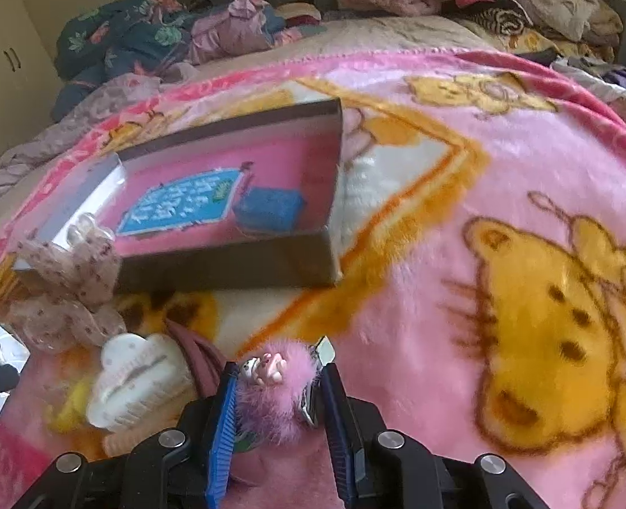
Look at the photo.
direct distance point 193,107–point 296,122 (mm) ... 334
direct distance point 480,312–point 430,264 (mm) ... 42
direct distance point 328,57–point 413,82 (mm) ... 295
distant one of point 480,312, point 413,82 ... point 413,82
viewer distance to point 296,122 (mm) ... 357
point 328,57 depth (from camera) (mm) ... 674
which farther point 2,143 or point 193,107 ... point 2,143
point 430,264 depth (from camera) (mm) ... 192
